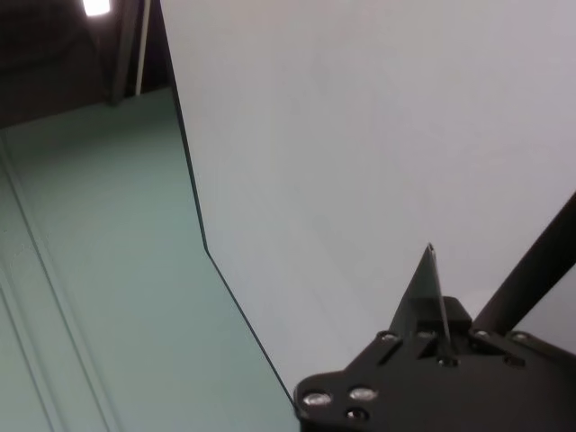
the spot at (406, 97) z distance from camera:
9.0 in
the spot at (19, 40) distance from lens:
71.9 in
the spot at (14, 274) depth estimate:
56.0 in
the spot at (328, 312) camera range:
16.8 in
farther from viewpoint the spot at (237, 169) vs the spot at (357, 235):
the spot at (237, 169)
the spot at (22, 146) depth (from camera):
68.1 in
